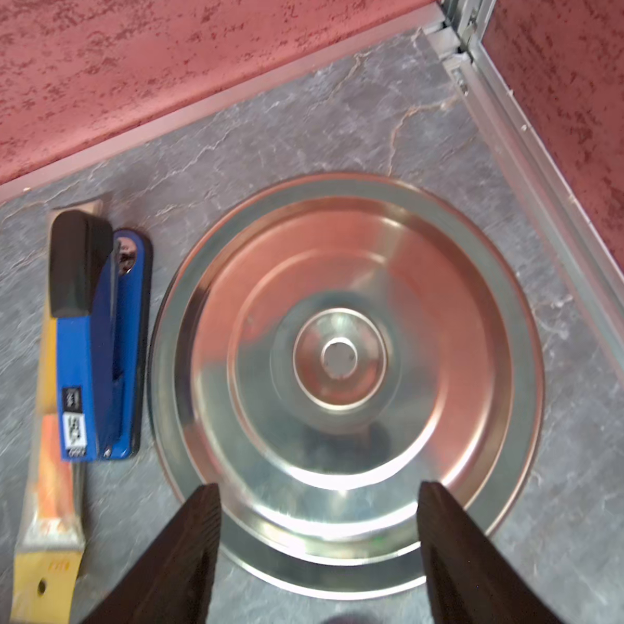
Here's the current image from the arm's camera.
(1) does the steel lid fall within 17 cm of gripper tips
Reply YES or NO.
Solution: YES
